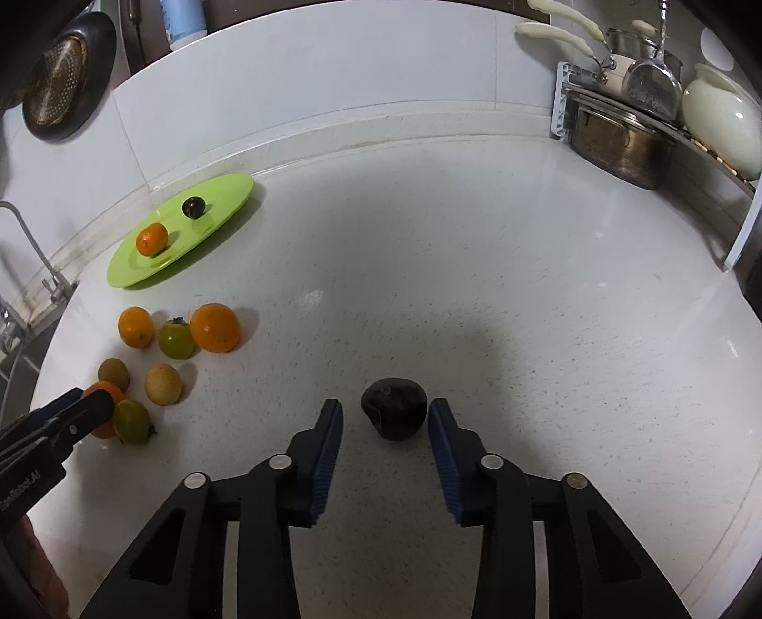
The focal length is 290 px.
If this photo were flipped horizontally, which side would the round lime-green plastic plate at (223, 194) be on, left or right?
1: right
2: left
1: right
In a mirror-image copy of this picture, where would the green fruit at (175, 340) be relative to the dark fruit at (393, 404): left or right?
1: left
2: right
2: right
If you stuck a marker halfway between the green fruit at (175, 340) and the dark fruit at (393, 404), which side of the marker would the green fruit at (175, 340) be on, right or left?
1: left
2: right
1: left
Should the operator aim the camera further left or right to frame the round lime-green plastic plate at (223, 194) in the middle?
1: right
2: left
2: left
